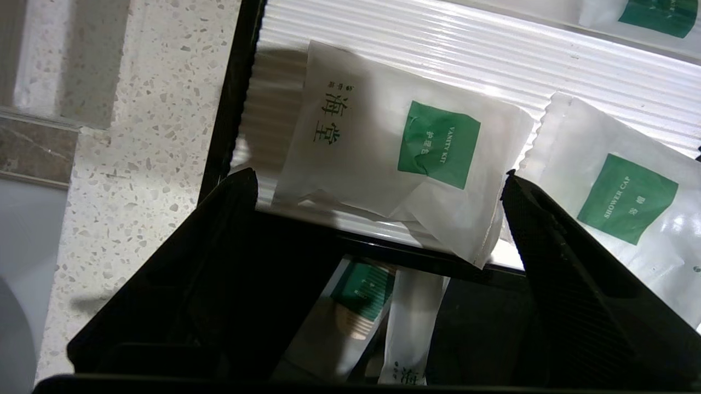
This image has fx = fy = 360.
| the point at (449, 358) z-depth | 7.8 in |
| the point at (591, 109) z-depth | 6.2 in |
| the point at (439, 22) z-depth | 6.1 in |
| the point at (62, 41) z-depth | 6.8 in |
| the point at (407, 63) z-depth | 6.1 in |
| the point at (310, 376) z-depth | 7.9 in |
